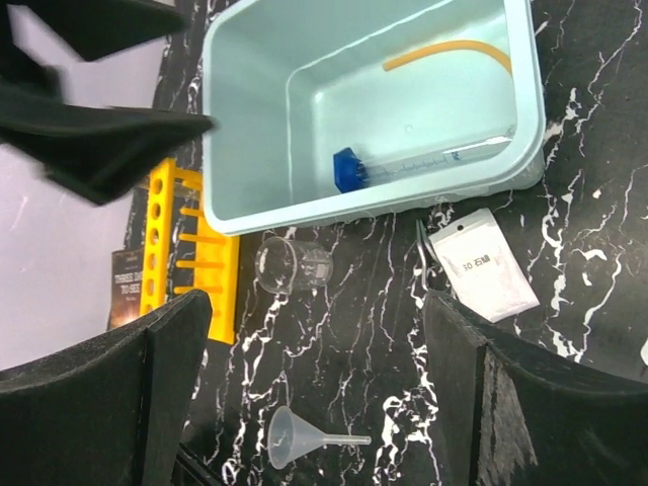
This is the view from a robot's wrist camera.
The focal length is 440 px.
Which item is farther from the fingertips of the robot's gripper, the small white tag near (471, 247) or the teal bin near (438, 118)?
The teal bin.
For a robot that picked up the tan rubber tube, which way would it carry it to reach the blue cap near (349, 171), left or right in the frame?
Left.
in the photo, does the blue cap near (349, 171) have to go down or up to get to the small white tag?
Down.
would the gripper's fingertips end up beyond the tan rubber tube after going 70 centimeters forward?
Yes.
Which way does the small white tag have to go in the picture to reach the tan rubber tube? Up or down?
Up.
